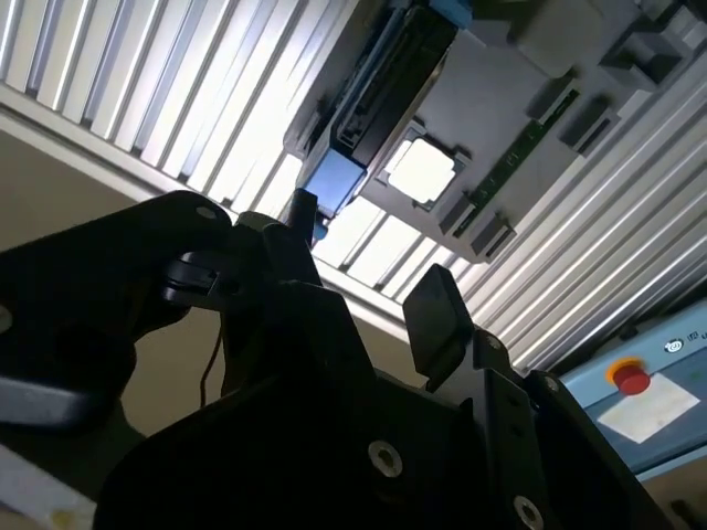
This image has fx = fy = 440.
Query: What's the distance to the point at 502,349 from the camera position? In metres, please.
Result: Roughly 0.119 m.
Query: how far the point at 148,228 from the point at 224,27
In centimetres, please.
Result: The distance is about 27.2 cm.
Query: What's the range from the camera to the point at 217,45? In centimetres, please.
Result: Estimated at 31.1 cm.
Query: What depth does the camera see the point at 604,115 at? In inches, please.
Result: Somewhere near 12.3 in.
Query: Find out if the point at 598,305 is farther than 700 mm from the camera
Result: no
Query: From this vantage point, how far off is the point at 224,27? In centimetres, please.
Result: Roughly 30.5 cm from the viewpoint.
